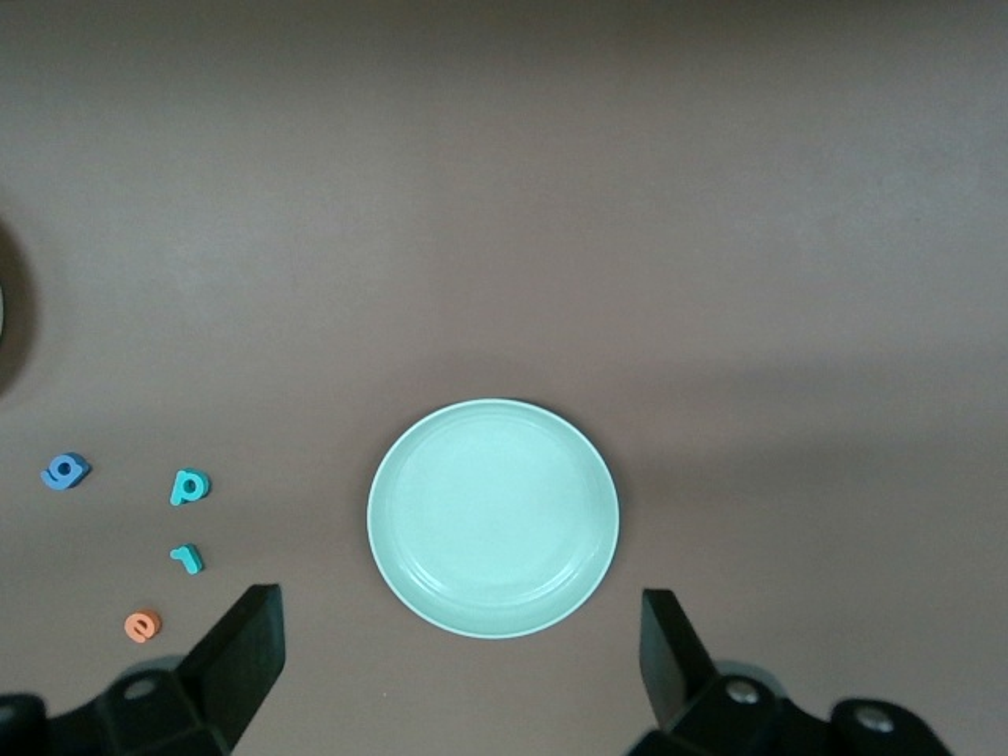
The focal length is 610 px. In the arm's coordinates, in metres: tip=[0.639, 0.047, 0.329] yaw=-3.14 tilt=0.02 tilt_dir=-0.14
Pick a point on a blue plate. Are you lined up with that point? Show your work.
Blue plate: at (495, 511)
Going straight down, the gripper lands at: (500, 410)
Gap right in the image ≈ -0.005 m
Gap up in the image ≈ -0.085 m
Image right, in the arm's axes = (cos(yaw), sin(yaw)) = (cos(-3.14), sin(-3.14)) = (-1.000, -0.002)
Image up, in the arm's axes = (-sin(yaw), cos(yaw)) = (0.002, -1.000)
Move = gap right × image right + gap up × image up = -0.005 × (-1.000, -0.002) + (-0.085) × (0.002, -1.000) = (0.005, 0.085) m
New position = tip + move = (0.639, 0.047) + (0.005, 0.085) = (0.644, 0.132) m
Distance to move = √(0.005² + 0.085²) = 0.085 m
Lined up (within 0.02 m)? 0.085 ≥ 0.02, so no
